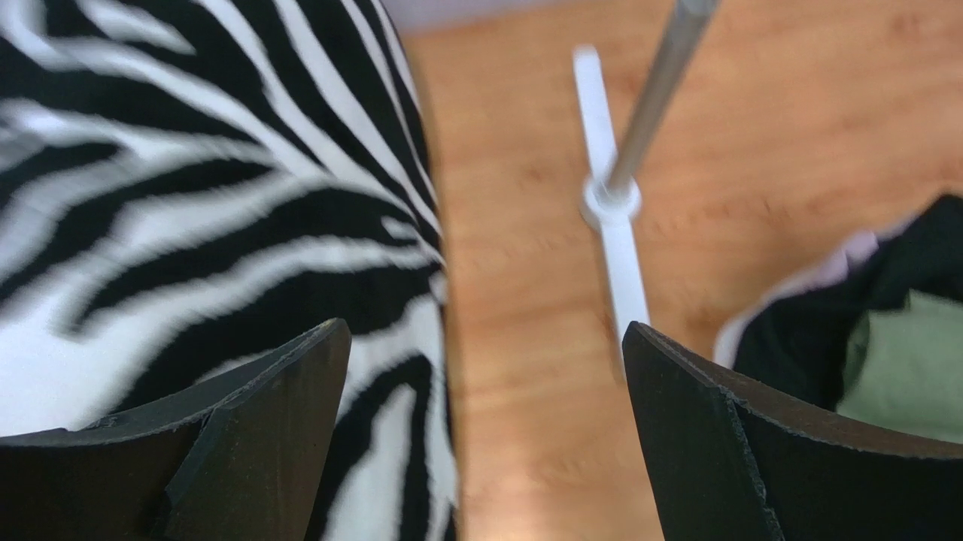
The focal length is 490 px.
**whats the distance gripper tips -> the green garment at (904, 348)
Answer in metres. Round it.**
0.29 metres.

